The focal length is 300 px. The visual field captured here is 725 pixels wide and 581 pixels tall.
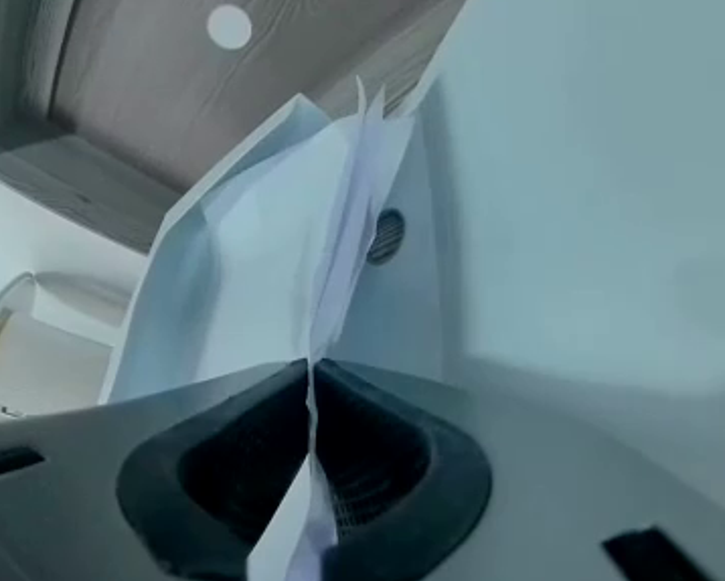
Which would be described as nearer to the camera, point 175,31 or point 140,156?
point 175,31

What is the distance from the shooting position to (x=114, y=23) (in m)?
0.180

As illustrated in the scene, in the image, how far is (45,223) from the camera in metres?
0.537

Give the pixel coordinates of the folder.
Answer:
[244,266]

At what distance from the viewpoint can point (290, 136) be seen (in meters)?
0.167

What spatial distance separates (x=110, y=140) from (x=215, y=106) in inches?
8.00

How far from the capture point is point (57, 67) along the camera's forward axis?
20.2 centimetres

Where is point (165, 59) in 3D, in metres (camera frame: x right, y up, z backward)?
(-0.222, 0.252, -0.235)

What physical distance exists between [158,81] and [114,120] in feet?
0.374

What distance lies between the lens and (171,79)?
0.854 feet

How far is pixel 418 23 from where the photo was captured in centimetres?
20.1

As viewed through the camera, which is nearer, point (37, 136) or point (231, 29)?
point (231, 29)

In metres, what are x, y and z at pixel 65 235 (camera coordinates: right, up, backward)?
(-0.781, 0.100, -0.586)

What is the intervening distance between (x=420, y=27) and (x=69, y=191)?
49.5 centimetres

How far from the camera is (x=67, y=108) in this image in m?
0.262

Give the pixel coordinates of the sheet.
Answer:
(339, 219)

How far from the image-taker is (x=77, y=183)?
1.032 feet

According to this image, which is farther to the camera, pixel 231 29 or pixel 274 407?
pixel 231 29

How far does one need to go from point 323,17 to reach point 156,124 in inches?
10.75
